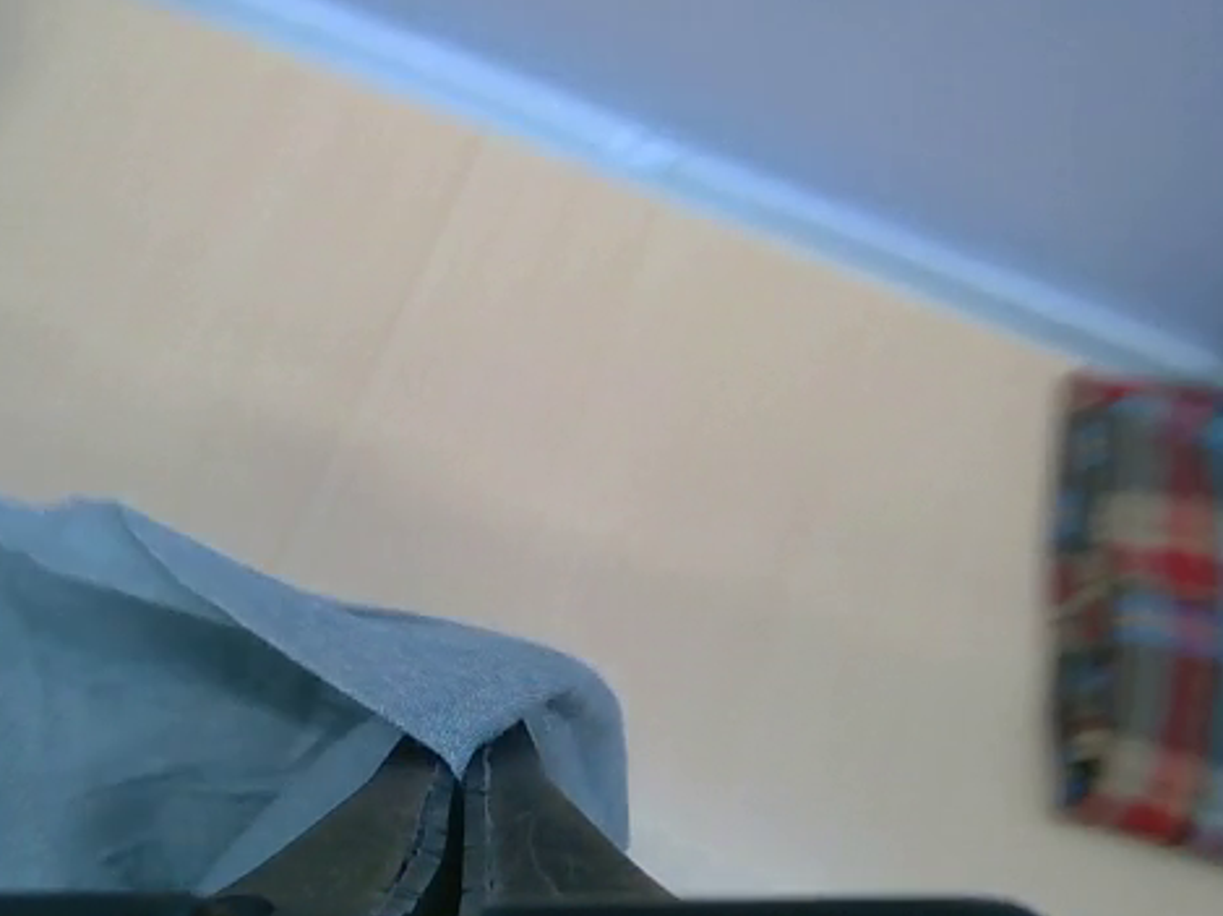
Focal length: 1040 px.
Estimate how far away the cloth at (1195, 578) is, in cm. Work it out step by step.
Real size ≈ 19.4 cm
Opposite edges: (1195, 390), (1195, 849)
Size in pixels = 849 - 390 = 459 px
Distance from the camera = focal length * real size / size in pixels = 1040 * 19.4 / 459 = 44.0 cm
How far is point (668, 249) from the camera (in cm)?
46.5
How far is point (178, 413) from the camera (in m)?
0.421
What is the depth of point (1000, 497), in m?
0.444
